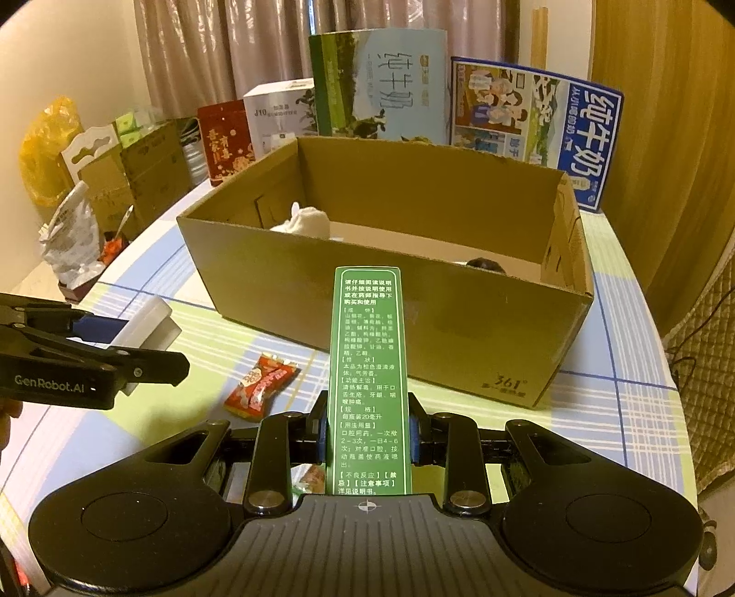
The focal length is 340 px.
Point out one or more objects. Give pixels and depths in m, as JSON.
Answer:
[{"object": "open cardboard box", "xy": [475, 337], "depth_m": 0.228}, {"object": "red candy", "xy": [259, 385], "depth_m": 0.279}, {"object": "long green-and-white medicine carton", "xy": [367, 381], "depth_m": 0.118}]

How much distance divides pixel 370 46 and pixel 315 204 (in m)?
0.26

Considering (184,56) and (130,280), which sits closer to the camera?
(130,280)

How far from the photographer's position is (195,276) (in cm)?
42.1

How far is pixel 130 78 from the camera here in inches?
48.15

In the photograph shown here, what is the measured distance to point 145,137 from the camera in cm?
95.0

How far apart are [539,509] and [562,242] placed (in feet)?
0.90

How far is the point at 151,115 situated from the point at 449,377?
1.56 m

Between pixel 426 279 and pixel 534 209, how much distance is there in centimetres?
22.8

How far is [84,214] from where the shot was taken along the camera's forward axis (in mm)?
848

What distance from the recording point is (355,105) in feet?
1.52

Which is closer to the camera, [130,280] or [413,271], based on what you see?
[413,271]

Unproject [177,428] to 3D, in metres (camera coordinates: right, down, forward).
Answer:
(-0.171, 0.100, 0.265)

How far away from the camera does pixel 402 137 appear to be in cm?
48.9

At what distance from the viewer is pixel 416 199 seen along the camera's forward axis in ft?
1.32

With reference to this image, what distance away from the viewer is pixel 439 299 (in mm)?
217

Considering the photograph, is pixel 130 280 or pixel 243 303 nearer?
pixel 243 303

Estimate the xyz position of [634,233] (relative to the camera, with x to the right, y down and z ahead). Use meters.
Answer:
(0.592, -0.188, 0.574)
